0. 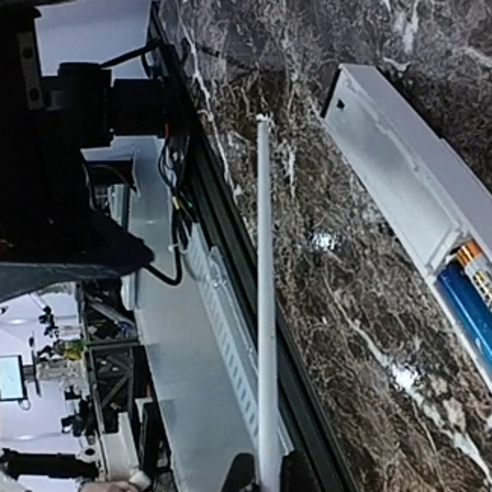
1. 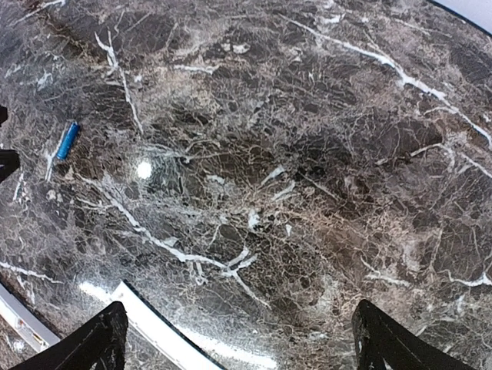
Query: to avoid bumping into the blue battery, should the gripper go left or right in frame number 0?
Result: left
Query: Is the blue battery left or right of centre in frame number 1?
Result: left
